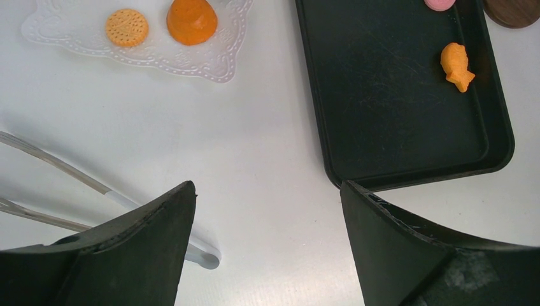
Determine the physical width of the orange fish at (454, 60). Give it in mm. 30
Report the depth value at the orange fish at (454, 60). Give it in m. 0.348
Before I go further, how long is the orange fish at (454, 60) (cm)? 6.4
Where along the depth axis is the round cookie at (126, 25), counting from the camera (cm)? 32.5
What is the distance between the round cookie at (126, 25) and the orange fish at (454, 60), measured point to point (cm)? 41.1
